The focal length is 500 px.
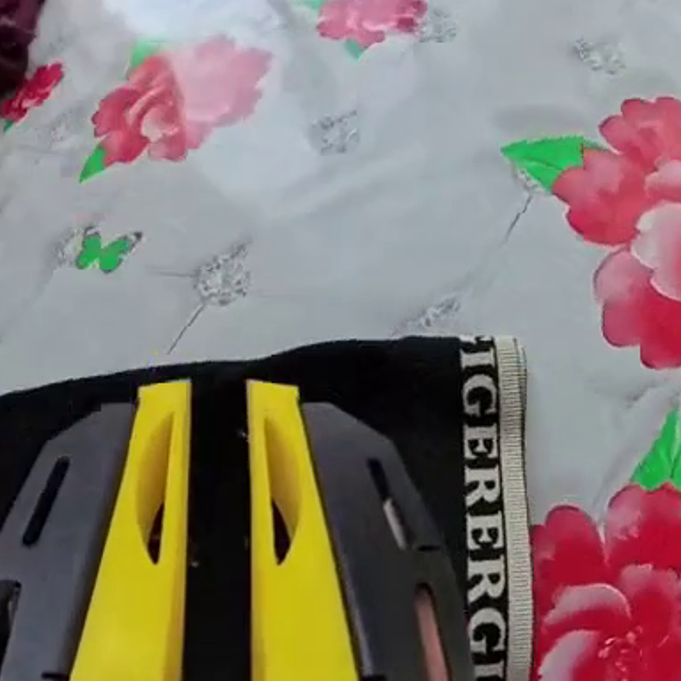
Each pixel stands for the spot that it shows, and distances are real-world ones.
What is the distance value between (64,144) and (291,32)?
0.215 m

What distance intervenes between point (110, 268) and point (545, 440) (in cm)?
28.1

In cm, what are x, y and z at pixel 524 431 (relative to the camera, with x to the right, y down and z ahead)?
(8.9, 4.1, 23.5)

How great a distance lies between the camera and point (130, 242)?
0.316 meters

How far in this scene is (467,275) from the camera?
0.897ft

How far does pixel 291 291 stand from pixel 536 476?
16.1cm

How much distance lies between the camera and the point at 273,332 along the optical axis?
0.905 feet

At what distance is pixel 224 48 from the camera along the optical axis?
1.237 ft

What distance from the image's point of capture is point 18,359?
297 millimetres

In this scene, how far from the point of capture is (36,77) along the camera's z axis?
16.84 inches

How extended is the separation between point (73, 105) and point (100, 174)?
0.114 metres

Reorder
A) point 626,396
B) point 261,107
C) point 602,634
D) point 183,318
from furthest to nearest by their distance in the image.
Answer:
1. point 261,107
2. point 183,318
3. point 626,396
4. point 602,634

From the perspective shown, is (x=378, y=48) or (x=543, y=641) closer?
(x=543, y=641)

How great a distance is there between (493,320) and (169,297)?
0.188 meters

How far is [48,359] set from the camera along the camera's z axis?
292 millimetres

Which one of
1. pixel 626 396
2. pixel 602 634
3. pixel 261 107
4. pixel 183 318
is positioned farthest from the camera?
pixel 261 107

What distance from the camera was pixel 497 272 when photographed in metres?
0.272

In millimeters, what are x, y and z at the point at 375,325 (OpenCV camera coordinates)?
(19, -8, 270)

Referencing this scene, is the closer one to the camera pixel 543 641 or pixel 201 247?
pixel 543 641

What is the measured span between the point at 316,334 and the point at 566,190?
171mm

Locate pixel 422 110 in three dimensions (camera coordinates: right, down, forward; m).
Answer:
(0.060, -0.149, 0.318)

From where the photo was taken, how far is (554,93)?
31.0 centimetres

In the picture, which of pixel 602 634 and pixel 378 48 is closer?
pixel 602 634
